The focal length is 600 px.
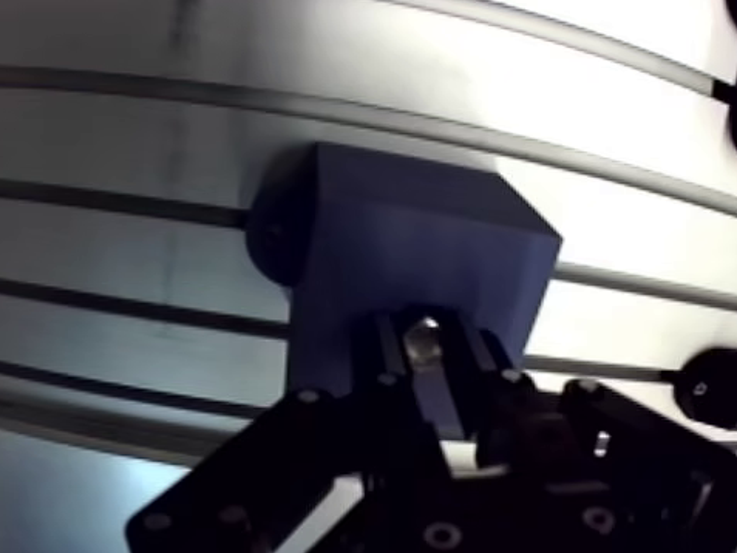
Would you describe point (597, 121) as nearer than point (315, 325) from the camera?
No

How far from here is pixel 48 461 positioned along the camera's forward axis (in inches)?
10.76

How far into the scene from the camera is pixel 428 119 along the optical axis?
0.228 meters

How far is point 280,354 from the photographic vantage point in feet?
0.876

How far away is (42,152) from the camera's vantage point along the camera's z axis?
0.214 m

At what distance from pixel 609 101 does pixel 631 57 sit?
0.078 feet

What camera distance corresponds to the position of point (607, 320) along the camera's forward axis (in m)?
0.273

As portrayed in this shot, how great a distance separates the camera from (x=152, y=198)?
23.5 centimetres

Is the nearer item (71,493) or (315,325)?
(315,325)

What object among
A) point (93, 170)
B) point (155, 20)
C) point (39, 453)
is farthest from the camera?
point (39, 453)

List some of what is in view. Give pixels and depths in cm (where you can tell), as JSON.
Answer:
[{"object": "shiny metal bolt", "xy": [421, 340]}, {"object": "blue block", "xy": [416, 240], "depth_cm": 16.7}]

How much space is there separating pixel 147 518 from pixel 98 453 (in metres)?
0.215

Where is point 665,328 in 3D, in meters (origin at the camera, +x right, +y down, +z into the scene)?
(0.154, 0.026, 0.278)

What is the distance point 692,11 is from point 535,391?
0.186 meters

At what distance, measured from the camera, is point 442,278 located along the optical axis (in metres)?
0.173

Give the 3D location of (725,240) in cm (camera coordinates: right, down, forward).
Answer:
(17.9, -1.8, 25.7)

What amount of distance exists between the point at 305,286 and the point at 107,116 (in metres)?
0.114

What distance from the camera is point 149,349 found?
261 millimetres
